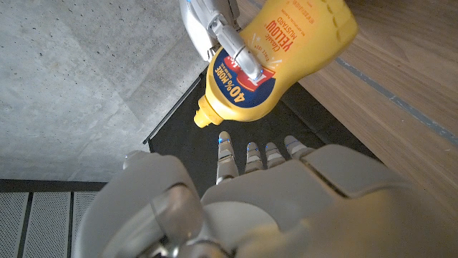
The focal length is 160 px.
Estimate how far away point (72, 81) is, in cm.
75.8
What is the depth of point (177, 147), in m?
0.90
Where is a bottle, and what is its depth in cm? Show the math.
Position in the image: (240, 96)
Edge pixels: (243, 30), (289, 87)
Size in the image = √((289 - 243)² + (87 - 30)²) = 73 px
Real size ≈ 8.1 cm
Depth = focal length · real size / size in the image = 160 · 8.1 / 73 = 17.8 cm
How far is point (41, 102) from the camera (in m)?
0.76
